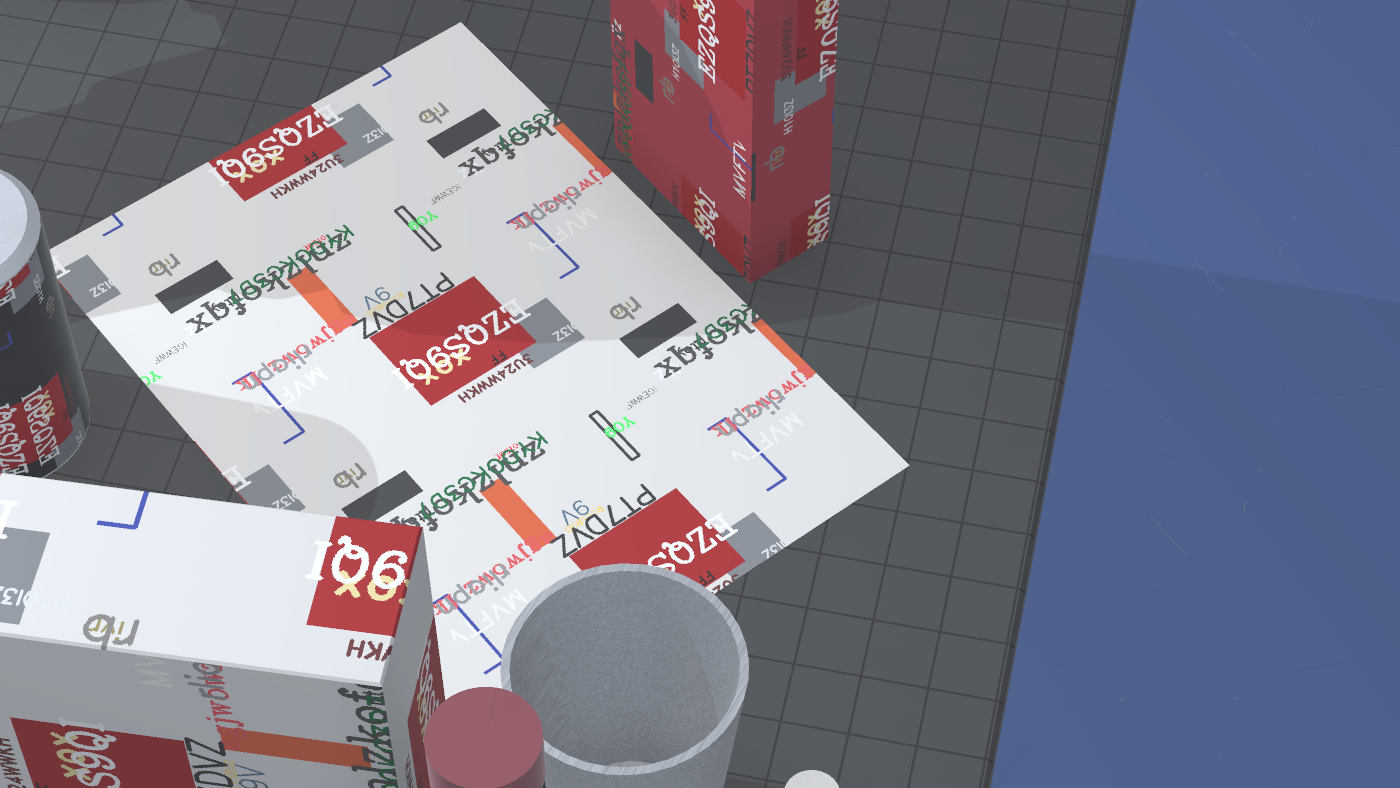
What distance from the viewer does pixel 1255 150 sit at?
2340 millimetres

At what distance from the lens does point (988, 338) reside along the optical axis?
1258 millimetres

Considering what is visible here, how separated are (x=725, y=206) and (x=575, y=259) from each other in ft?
0.226

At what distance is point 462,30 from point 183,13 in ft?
0.396

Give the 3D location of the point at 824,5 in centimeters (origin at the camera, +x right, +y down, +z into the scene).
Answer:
(4.6, -14.4, 117.5)

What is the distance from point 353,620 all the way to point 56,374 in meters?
0.370

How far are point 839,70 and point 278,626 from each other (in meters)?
0.561

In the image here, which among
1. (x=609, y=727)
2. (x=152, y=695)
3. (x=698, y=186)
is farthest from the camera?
(x=698, y=186)

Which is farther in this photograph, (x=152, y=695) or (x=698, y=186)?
(x=698, y=186)

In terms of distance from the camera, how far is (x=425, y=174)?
1311mm

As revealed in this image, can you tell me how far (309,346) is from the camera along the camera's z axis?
1257mm

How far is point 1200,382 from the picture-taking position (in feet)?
7.255

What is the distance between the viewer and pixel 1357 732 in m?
2.042

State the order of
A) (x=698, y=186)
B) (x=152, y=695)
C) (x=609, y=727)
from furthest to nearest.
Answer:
(x=698, y=186), (x=609, y=727), (x=152, y=695)

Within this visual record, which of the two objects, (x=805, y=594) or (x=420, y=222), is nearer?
(x=805, y=594)

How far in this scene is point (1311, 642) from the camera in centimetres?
208.3

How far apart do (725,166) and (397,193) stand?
150 millimetres

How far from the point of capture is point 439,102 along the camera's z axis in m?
1.335

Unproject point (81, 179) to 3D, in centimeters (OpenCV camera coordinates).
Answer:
(-25.5, -8.8, 131.0)

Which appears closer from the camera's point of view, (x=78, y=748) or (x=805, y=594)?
(x=78, y=748)

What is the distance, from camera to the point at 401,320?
1.265 meters

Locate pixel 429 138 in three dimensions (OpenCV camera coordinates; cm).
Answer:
(-11.2, -10.6, 132.2)

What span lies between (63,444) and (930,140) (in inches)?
14.83
